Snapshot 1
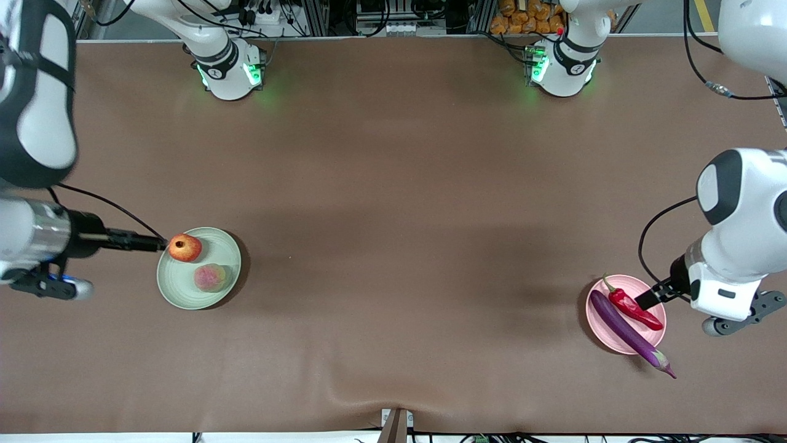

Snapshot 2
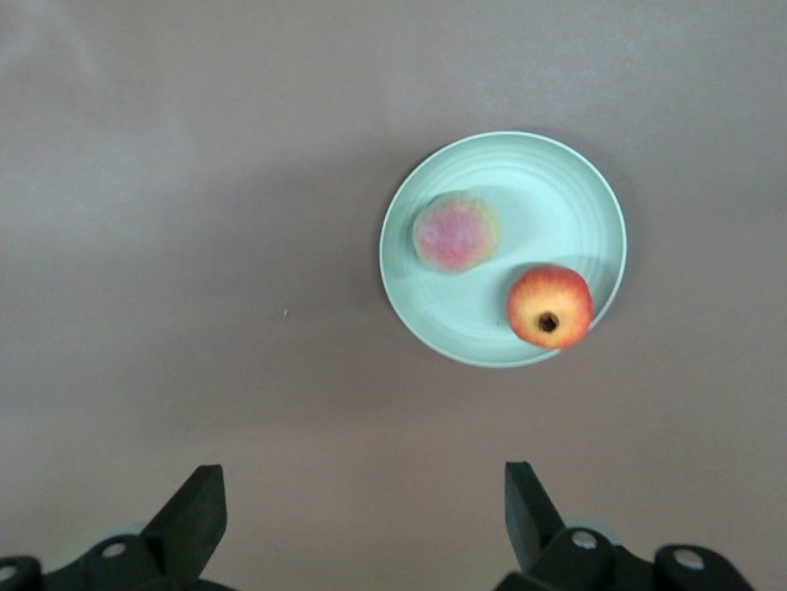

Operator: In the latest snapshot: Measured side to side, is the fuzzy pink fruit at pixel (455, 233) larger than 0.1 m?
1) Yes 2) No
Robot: 2
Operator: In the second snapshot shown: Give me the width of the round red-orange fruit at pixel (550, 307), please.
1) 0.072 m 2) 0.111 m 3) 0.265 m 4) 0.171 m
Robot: 1
